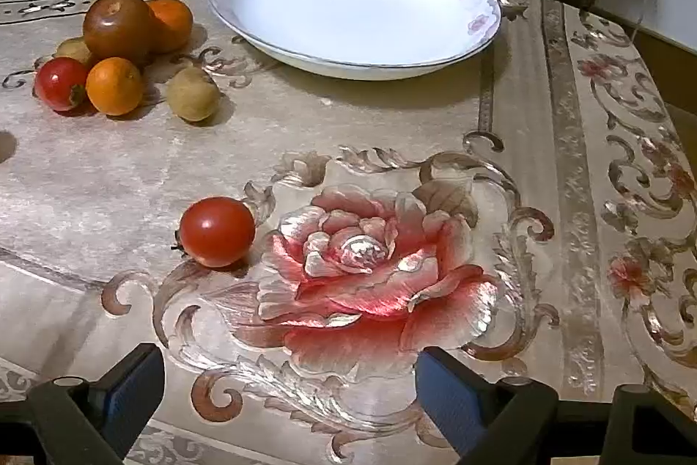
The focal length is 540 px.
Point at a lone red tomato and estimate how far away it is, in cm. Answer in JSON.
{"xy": [217, 231], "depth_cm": 20.5}
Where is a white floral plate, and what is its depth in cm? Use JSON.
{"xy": [355, 4], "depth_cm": 34.0}
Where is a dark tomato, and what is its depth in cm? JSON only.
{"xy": [116, 26], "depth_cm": 25.9}
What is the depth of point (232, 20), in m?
0.290
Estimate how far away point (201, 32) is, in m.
0.325
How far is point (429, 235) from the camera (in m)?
0.233
